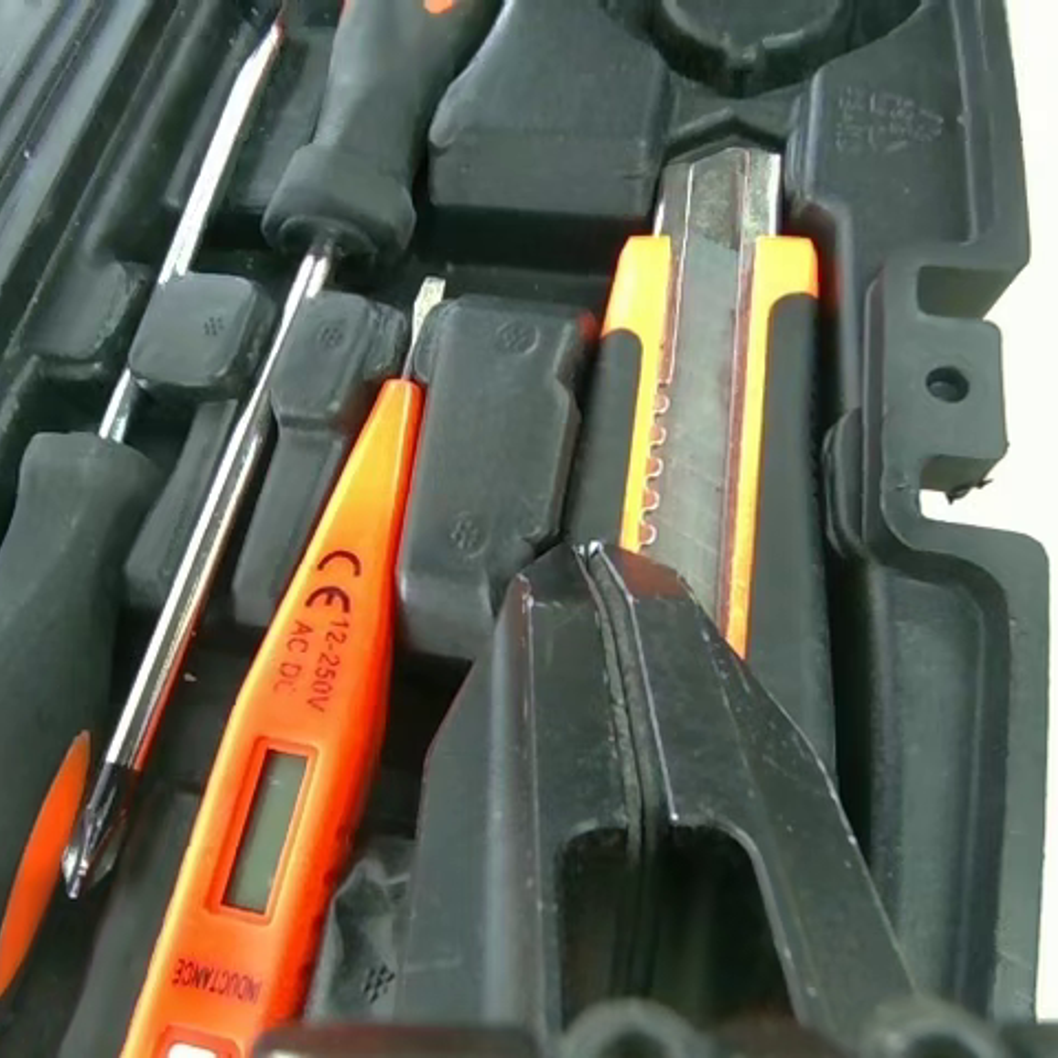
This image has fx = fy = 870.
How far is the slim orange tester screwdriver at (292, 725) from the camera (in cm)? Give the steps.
Real span ≈ 1.8 cm
Opposite edges: (232, 707), (379, 753)
Apparent span = √((379 - 232)² + (753 - 707)²) = 154 px
Depth = focal length · real span / apparent span = 870 · 1.8 / 154 = 10.2 cm
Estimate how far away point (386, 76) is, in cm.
13.6
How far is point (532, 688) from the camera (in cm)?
6.6
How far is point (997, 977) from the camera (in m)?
0.076
